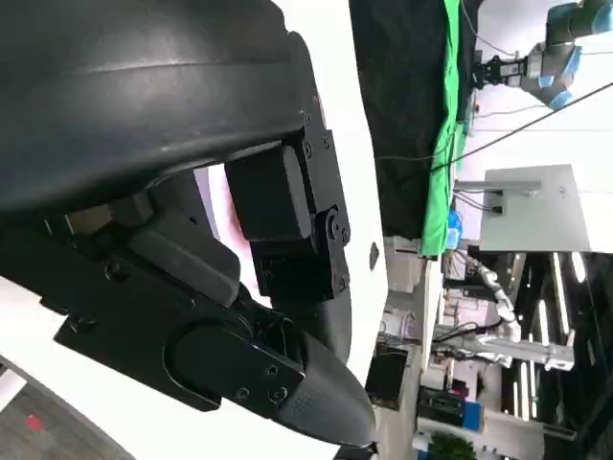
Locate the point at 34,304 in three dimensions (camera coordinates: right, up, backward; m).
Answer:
(-0.139, -0.037, -0.187)

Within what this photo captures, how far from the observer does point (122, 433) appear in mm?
215

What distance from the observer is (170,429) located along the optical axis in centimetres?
25.0

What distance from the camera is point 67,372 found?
0.20 m

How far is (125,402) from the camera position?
0.722 ft

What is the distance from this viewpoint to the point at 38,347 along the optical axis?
18.4 centimetres

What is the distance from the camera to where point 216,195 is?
10.12 inches

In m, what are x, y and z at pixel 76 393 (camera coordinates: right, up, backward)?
(-0.124, -0.086, -0.196)

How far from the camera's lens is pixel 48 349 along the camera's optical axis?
187mm

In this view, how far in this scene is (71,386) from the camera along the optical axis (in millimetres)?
195

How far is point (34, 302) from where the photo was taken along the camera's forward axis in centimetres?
18.6
